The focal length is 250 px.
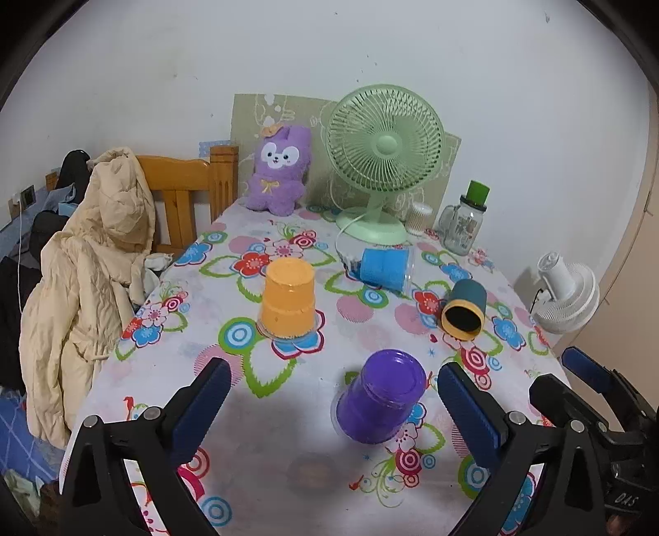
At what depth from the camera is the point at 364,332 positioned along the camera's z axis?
0.327 meters

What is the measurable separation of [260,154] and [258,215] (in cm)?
15.0

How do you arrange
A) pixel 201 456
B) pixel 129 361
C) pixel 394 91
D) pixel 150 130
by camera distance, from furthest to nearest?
pixel 150 130 > pixel 394 91 > pixel 129 361 > pixel 201 456

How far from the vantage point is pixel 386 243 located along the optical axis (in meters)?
0.543

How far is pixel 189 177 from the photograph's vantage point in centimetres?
56.0

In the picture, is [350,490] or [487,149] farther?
[487,149]

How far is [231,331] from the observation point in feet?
0.950

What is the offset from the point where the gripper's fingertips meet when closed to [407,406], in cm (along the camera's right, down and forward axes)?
(5.7, 5.5, 4.1)

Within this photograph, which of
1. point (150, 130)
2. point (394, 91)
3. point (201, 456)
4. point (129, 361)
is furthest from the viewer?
point (150, 130)

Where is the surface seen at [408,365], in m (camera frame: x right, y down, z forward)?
(0.062, 0.064, 0.192)

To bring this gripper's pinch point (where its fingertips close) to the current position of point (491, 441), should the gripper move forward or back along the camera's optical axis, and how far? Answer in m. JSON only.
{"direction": "back", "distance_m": 0.072}

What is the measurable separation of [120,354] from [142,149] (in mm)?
669

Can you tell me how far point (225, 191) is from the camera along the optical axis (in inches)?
23.15

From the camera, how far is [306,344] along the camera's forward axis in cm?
29.7

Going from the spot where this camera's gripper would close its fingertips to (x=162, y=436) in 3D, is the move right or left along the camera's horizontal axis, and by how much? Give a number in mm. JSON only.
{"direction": "left", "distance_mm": 52}

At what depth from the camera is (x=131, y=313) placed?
0.381 m

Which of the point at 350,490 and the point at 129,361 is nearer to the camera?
the point at 350,490

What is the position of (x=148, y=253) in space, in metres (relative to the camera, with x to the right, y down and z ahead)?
(-0.552, -0.102, 0.613)

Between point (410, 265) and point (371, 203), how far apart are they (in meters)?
0.247

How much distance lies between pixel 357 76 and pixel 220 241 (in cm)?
50.4

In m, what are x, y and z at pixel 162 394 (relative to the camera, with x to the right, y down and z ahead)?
(-0.176, 0.110, 0.202)

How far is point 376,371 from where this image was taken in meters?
0.186

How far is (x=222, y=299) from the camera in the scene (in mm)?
329

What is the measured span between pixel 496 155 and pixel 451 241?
1.054 ft

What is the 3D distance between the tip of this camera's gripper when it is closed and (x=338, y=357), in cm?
16.6

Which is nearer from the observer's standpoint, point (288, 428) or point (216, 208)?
point (288, 428)
